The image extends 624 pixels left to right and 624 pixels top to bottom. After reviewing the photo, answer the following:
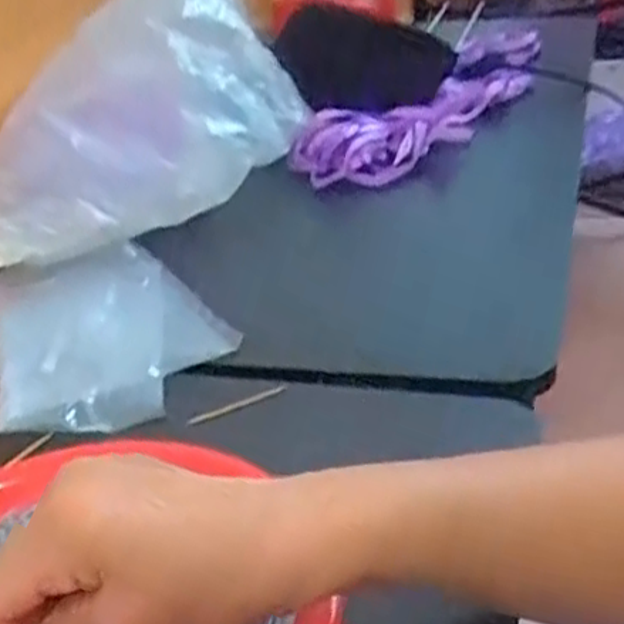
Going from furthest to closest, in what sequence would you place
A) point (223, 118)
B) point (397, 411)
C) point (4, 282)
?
point (223, 118)
point (4, 282)
point (397, 411)

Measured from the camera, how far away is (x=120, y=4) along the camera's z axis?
2.446 feet

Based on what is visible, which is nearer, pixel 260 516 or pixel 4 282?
pixel 260 516

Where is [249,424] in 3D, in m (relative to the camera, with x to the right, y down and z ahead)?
(-0.038, 0.069, 0.550)

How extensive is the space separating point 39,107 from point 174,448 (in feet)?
1.228

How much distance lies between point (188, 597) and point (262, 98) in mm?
567

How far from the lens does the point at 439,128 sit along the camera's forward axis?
85.0 centimetres

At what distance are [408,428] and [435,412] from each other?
0.020 metres

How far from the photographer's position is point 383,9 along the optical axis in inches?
43.18

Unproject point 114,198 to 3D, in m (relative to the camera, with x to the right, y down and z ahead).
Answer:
(-0.149, -0.085, 0.697)

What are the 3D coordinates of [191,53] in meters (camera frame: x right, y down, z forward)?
(-0.098, -0.210, 0.765)

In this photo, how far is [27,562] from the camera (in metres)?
0.291

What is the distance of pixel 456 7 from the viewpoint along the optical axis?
1716 mm

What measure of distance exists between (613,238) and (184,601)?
1.903 m

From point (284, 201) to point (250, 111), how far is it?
0.344 ft

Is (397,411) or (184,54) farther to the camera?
(184,54)

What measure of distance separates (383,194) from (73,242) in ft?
0.949

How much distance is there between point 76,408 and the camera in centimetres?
52.6

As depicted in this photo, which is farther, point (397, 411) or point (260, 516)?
point (397, 411)

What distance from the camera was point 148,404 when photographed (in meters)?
0.542

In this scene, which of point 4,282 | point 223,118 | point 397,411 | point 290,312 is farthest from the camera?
point 290,312

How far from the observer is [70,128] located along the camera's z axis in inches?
28.34

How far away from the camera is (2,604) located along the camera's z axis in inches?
11.82
